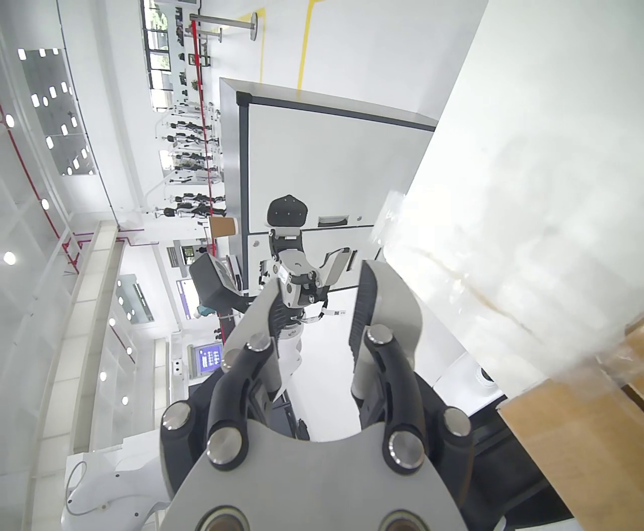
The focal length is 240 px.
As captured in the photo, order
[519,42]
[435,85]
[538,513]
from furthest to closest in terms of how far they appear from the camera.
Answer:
[435,85] → [538,513] → [519,42]

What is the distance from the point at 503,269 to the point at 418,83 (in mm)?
1150

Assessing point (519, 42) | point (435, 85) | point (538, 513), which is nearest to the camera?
point (519, 42)

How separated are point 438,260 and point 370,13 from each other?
65.47 inches

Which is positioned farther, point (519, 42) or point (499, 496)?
point (499, 496)

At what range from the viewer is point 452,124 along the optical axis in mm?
395

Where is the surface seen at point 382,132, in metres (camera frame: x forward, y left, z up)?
(0.687, -0.196, 0.395)

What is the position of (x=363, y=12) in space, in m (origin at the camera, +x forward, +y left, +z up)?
(1.309, -0.287, 1.530)

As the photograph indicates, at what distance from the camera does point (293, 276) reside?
0.288 meters

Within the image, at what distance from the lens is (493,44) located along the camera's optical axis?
311mm

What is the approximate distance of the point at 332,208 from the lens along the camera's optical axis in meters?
0.789

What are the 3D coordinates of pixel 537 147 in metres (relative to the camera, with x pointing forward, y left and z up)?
(0.292, -0.291, 0.159)

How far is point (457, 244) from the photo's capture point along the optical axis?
42.0 cm

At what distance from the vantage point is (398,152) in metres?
0.744

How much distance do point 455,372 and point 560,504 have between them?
350 millimetres

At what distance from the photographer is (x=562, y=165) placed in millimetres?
272

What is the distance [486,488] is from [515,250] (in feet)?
2.010

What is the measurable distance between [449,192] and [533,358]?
11.36 inches

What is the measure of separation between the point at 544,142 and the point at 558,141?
0.016 meters

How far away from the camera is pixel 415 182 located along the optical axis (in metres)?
0.486

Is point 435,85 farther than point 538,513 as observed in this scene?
Yes

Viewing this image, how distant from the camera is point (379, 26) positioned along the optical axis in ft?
4.006
